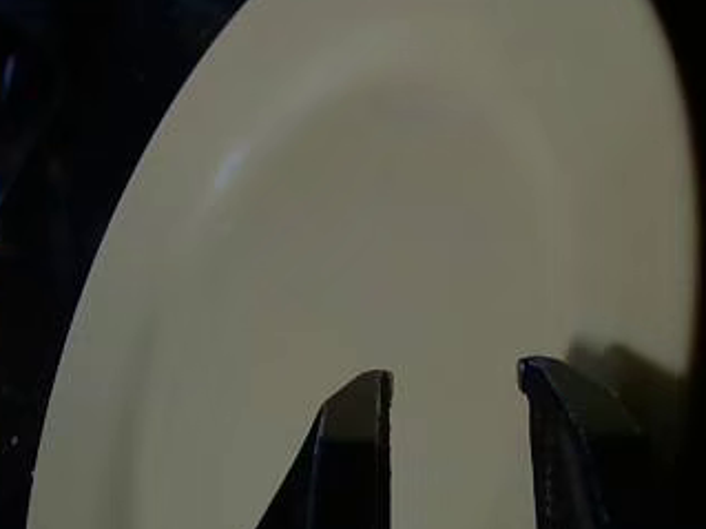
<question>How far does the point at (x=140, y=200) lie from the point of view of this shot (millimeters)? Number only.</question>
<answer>283</answer>
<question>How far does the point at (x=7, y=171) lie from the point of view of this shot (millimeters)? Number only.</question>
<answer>483</answer>
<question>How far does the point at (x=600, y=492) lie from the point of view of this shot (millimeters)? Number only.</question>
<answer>77</answer>
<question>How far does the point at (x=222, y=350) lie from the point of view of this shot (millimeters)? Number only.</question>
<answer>241</answer>
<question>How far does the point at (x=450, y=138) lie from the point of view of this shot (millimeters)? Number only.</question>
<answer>188</answer>
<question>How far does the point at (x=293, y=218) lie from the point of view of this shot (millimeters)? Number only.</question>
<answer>233</answer>
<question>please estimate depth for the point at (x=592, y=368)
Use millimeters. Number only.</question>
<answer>123</answer>
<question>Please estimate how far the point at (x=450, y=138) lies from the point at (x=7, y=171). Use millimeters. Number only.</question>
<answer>359</answer>
